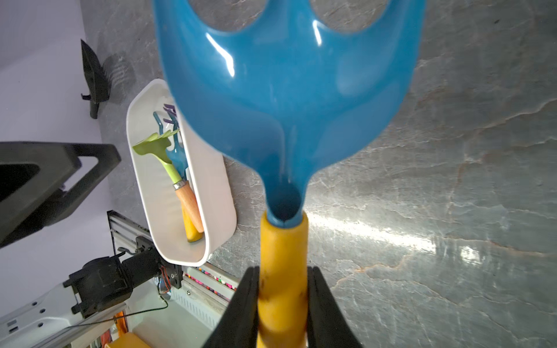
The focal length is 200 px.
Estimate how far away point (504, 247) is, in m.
0.150
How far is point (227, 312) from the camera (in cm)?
6.6
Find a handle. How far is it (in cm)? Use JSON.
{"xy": [283, 274], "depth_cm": 6.7}
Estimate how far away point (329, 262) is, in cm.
23.2
